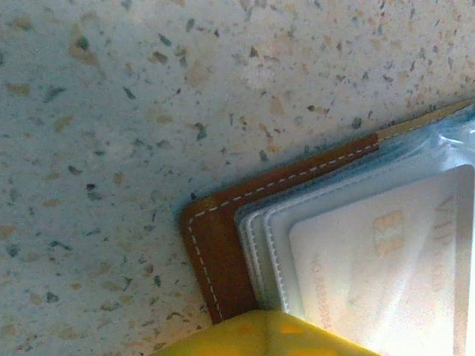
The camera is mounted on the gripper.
In the tool frame, the up-or-down offset from the tool line to the brown card holder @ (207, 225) is 0.034 metres up.
The off-center distance of the brown card holder from the gripper centerline is 0.013 metres left.
The camera sees the brown card holder at a depth of 0.076 metres.
